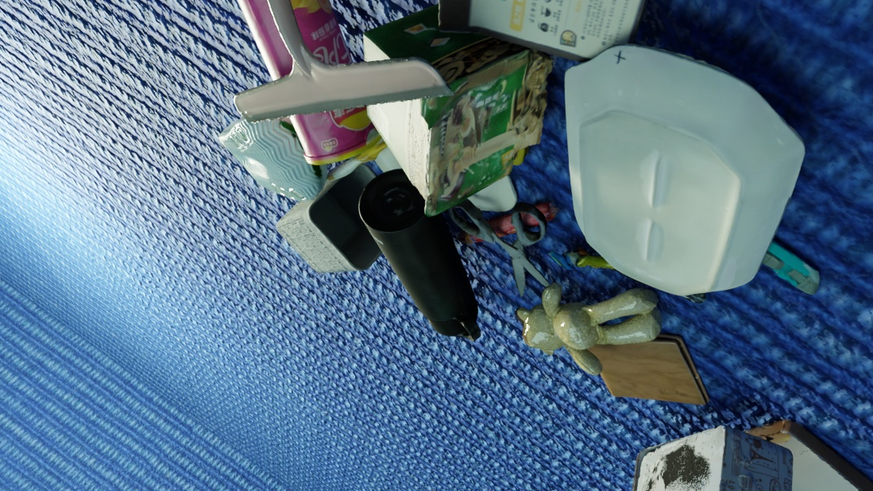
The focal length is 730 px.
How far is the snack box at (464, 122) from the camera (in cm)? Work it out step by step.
Endpoints: (433, 6), (433, 215)
True size ≈ 15.3 cm
Size in the image = 215 - 6 = 209 px
Depth = focal length * true size / size in the image = 730 * 15.3 / 209 = 53.4 cm
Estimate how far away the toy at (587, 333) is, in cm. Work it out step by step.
Endpoints: (517, 317), (661, 326)
True size ≈ 14.1 cm
Size in the image = sqrt((661 - 517)^2 + (326 - 317)^2) = 144 px
Depth = focal length * true size / size in the image = 730 * 14.1 / 144 = 71.5 cm
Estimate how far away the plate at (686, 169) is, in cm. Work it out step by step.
Endpoints: (681, 55), (681, 295)
True size ≈ 17.2 cm
Size in the image = 295 - 55 = 240 px
Depth = focal length * true size / size in the image = 730 * 17.2 / 240 = 52.3 cm
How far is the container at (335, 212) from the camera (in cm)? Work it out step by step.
Endpoints: (358, 166), (358, 271)
True size ≈ 11.6 cm
Size in the image = 271 - 166 = 105 px
Depth = focal length * true size / size in the image = 730 * 11.6 / 105 = 80.6 cm
